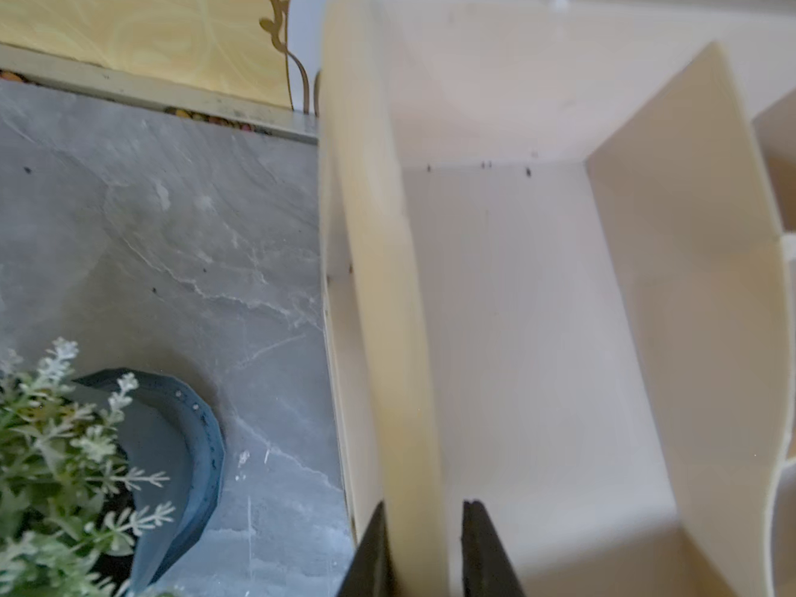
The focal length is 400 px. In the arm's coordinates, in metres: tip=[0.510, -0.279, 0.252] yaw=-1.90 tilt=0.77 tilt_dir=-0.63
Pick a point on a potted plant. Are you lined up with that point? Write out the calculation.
Potted plant: at (22, 446)
Going straight down, the gripper lands at: (426, 523)
Error right in the image ≈ -0.134 m
Error up in the image ≈ 0.011 m
Image right, in the arm's axes = (cos(yaw), sin(yaw)) = (cos(-1.90), sin(-1.90)) = (-0.323, -0.946)
Image up, in the arm's axes = (-sin(yaw), cos(yaw)) = (0.946, -0.323)
Move = error right × image right + error up × image up = -0.134 × (-0.323, -0.946) + 0.011 × (0.946, -0.323) = (0.054, 0.123) m
New position = tip + move = (0.510, -0.279) + (0.054, 0.123) = (0.564, -0.156) m
Length of the move = √(0.054² + 0.123²) = 0.134 m
Lined up (within 0.02 m)? 0.134 ≥ 0.02, so no
